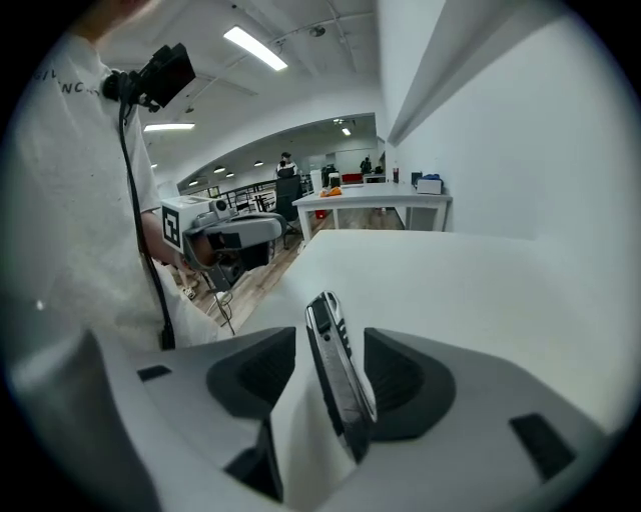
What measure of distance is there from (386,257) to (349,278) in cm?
8.1

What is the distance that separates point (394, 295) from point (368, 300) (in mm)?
33

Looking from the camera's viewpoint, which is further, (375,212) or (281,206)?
(375,212)

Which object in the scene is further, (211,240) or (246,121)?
(246,121)

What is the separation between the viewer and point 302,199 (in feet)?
3.48

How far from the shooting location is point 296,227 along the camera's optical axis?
3.01 m

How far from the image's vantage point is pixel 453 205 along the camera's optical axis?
666 millimetres

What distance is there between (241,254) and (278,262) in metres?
1.82

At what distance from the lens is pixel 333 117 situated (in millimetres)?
2546

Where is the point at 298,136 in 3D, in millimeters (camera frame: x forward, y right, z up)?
(4208, -764, 3841)

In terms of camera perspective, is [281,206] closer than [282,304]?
No

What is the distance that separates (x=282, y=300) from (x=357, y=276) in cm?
10.7

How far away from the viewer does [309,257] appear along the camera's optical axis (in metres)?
0.28

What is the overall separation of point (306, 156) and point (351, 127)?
5.634 ft

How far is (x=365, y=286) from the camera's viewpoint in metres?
0.19

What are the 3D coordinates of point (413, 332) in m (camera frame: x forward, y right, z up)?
(0.123, 0.087, -0.076)

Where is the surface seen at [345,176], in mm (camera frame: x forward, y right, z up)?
(4850, 781, 2654)

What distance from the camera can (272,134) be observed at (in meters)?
3.04

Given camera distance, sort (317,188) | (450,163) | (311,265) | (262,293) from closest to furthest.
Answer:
(311,265) < (450,163) < (317,188) < (262,293)

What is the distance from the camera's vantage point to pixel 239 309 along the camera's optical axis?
128.3 centimetres

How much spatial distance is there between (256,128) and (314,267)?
4.54 metres

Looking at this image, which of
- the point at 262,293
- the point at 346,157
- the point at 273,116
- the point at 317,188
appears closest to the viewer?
the point at 317,188

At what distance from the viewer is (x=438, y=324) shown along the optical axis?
0.12 m
